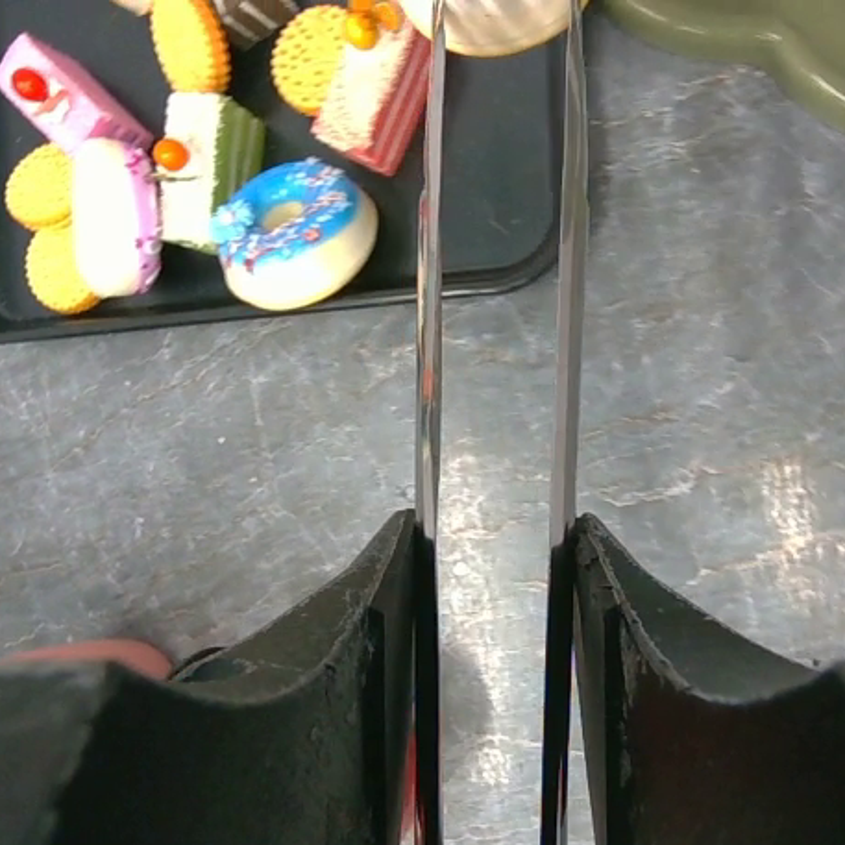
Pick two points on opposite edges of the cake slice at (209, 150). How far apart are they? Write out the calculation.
Actual size ≈ 6.6 cm
Opposite edges: (183, 244), (225, 96)
Size in the image = √((225 - 183)² + (244 - 96)²) = 154 px
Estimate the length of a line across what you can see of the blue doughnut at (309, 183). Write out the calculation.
Actual size ≈ 6.0 cm
Opposite edges: (217, 245), (348, 180)
Size in the image = √((348 - 217)² + (245 - 180)²) = 146 px
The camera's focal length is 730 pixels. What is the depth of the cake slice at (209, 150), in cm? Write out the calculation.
Depth = focal length × actual size / size in the image = 730 × 6.6 / 154 = 31.3 cm
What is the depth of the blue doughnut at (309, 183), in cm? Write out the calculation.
Depth = focal length × actual size / size in the image = 730 × 6.0 / 146 = 30.0 cm
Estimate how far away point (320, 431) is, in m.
0.34
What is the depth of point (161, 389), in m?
0.36
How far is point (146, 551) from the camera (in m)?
0.37
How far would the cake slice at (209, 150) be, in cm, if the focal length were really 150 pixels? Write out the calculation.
Depth = focal length × actual size / size in the image = 150 × 6.6 / 154 = 6.4 cm
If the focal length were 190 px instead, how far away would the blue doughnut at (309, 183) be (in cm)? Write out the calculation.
Depth = focal length × actual size / size in the image = 190 × 6.0 / 146 = 7.8 cm
